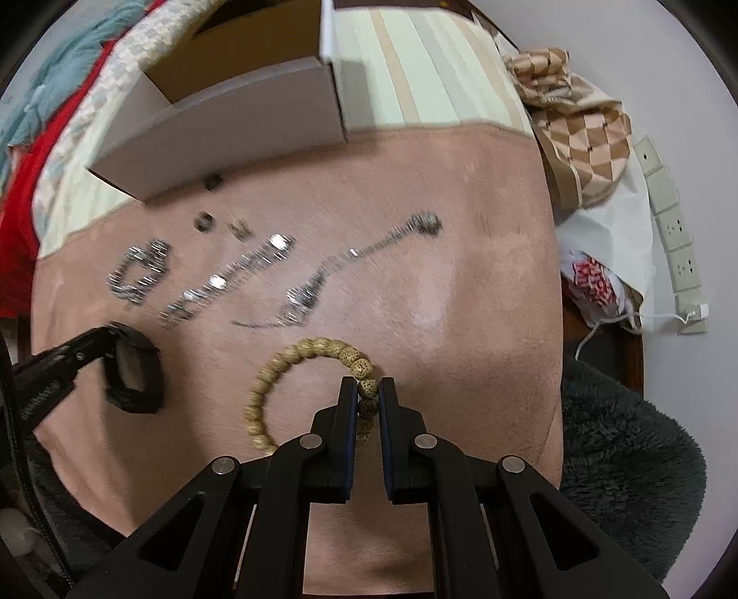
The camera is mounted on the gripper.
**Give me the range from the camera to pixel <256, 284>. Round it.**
I'd say 0.15 m.

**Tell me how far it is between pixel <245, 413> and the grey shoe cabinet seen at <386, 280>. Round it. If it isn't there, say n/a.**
n/a

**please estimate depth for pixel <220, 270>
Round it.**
Looks like 0.16 m.

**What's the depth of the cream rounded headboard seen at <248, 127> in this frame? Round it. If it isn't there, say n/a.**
n/a

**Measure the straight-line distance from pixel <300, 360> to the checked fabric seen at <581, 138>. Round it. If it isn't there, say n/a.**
My estimate is 0.67 m.

